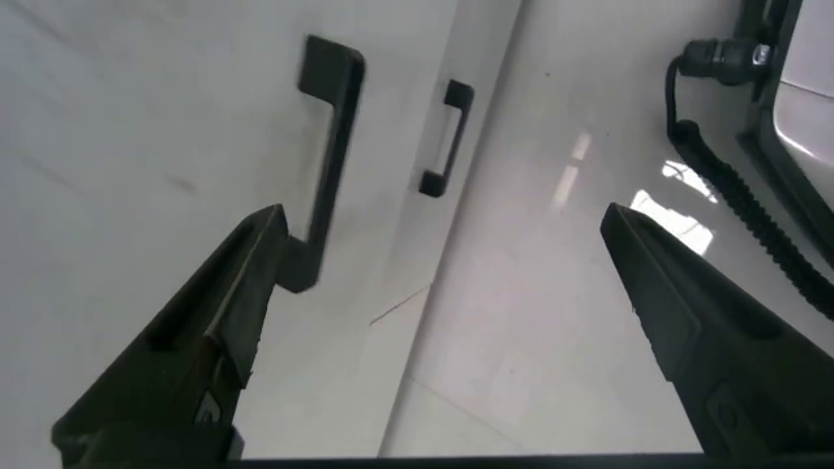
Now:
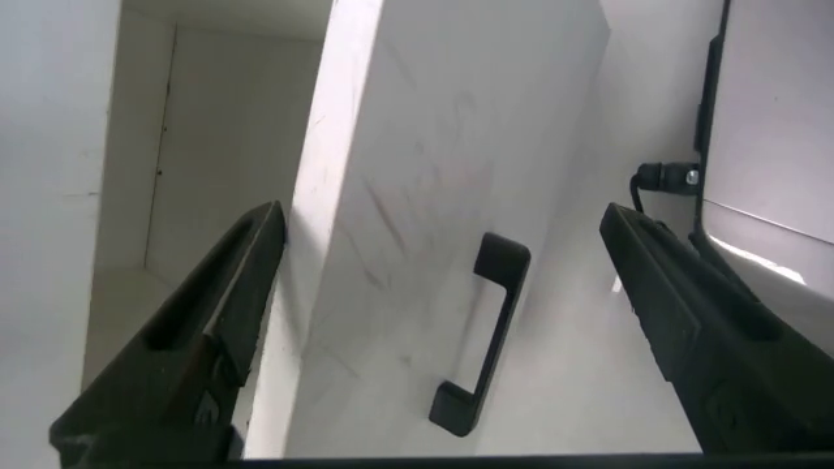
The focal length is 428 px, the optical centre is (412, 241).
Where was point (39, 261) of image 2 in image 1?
out of view
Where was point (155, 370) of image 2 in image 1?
on the gripper
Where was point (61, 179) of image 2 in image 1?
out of view
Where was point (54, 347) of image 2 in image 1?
out of view
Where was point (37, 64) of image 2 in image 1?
out of view
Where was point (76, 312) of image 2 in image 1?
out of view
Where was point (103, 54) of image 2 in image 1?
out of view
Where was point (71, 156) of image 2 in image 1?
out of view
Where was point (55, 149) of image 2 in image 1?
out of view
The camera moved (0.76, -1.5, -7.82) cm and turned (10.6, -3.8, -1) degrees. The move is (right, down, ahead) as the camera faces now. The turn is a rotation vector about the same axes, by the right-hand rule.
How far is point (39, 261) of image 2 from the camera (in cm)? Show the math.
In image 1: out of view, so can't triangulate
Depth ≈ 18.9 cm
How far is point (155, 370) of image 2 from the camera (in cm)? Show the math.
In image 1: it moves with the camera, so can't triangulate
Depth ≈ 7.0 cm
